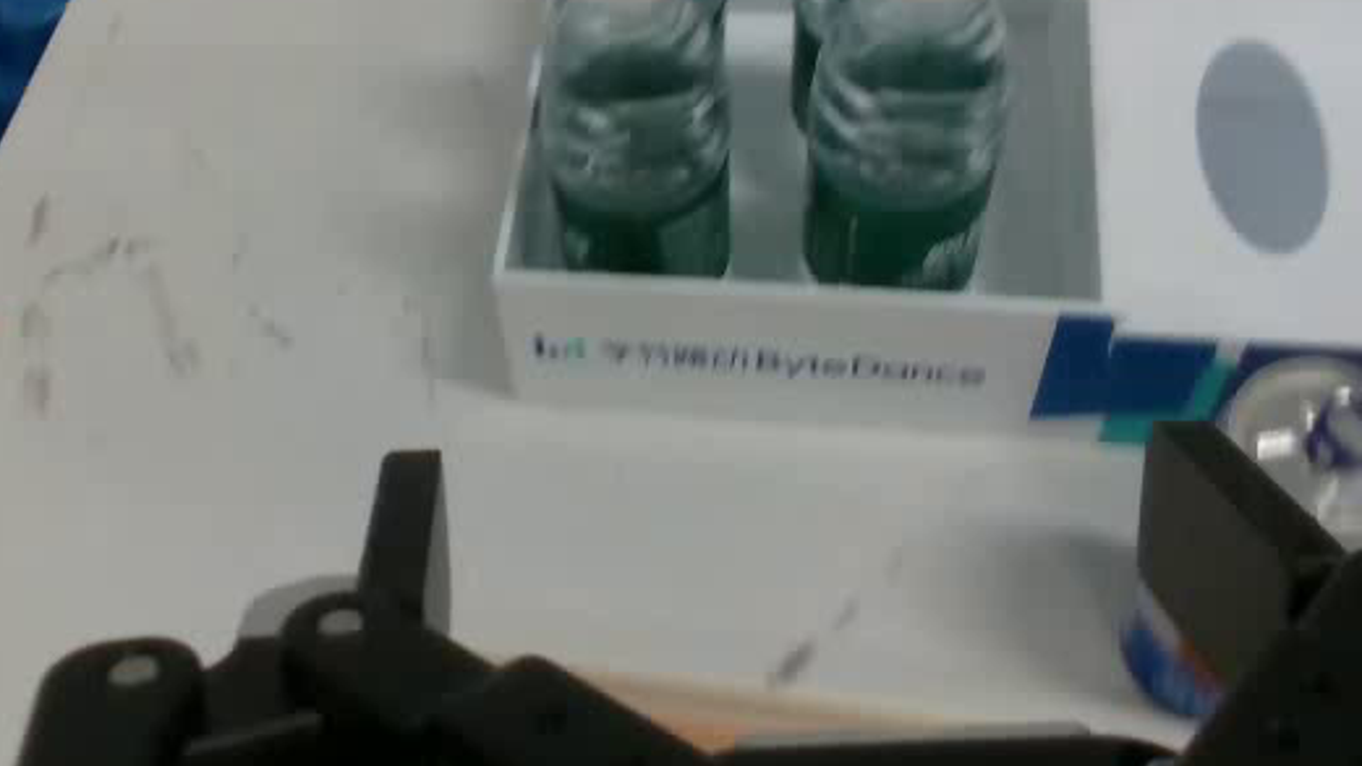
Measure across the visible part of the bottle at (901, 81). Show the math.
True size ≈ 5.4 cm
Opposite edges: (817, 79), (1008, 84)
Apparent size = sqrt((1008 - 817)^2 + (84 - 79)^2) = 191 px
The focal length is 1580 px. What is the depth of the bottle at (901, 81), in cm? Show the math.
Distance from the camera = focal length * true size / apparent size = 1580 * 5.4 / 191 = 44.7 cm
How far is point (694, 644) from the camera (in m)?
0.515
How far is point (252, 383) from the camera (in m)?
0.594
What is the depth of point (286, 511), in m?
0.562
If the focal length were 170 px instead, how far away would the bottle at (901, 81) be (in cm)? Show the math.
Distance from the camera = focal length * true size / apparent size = 170 * 5.4 / 191 = 4.8 cm
